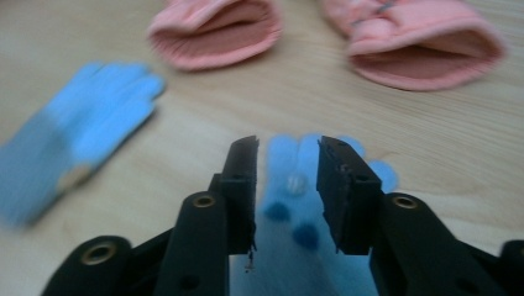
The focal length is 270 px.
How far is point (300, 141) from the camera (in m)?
0.176
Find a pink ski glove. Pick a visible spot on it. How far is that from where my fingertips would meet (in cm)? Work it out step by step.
Where the fingertips would meet: pixel (282, 163), depth ≈ 11.2 cm
Pink ski glove: pixel (208, 33), depth ≈ 20.1 cm
Ahead = object depth - fingertip depth = 20.1 - 11.2 = 8.9 cm
Right of the fingertips ≈ -4.9 cm
Down from the fingertips ≈ -9.2 cm
Distance = √(ahead² + right² + down²) = √(8.9² + (-4.9)² + (-9.2)²) = 13.7 cm
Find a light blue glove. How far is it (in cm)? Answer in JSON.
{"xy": [72, 135], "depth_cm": 17.1}
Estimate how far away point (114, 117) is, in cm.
18.1
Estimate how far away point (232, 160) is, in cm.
8.9
